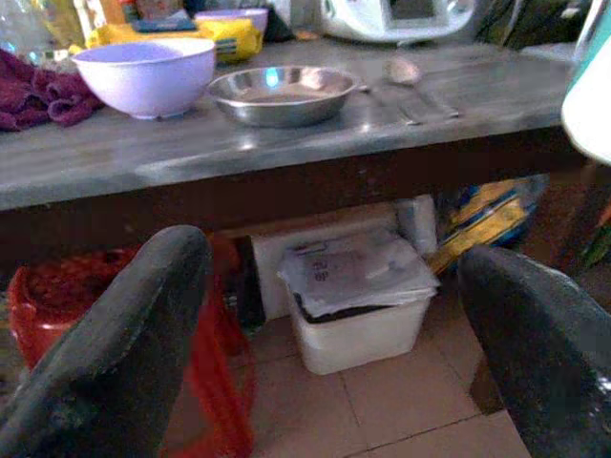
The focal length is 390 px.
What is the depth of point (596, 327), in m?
0.06
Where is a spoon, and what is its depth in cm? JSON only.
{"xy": [404, 72], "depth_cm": 49.9}
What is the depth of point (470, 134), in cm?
38.5
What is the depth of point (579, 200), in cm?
52.7
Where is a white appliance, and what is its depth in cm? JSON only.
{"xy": [376, 21], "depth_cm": 69.5}
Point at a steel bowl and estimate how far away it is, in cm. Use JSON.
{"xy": [272, 95], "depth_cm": 44.3}
